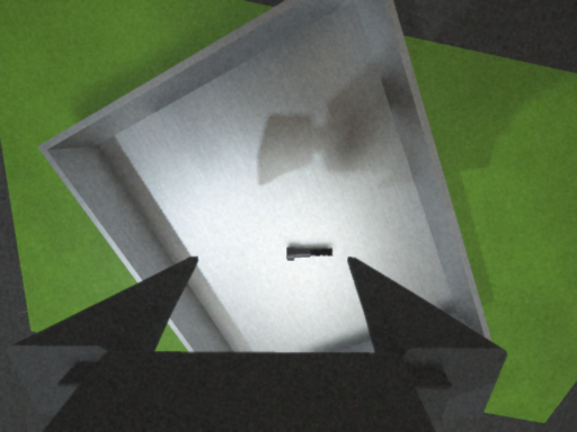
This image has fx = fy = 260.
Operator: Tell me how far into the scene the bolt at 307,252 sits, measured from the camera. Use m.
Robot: Estimated at 0.223 metres.
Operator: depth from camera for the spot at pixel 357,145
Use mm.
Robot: Approximately 202 millimetres.
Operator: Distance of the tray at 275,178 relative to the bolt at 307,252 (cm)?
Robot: Approximately 6.9 centimetres.
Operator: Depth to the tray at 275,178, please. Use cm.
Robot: About 21.3 centimetres.
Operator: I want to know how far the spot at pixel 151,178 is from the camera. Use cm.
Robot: Roughly 21.7 centimetres.
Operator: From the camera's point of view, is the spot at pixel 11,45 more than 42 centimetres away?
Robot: No.
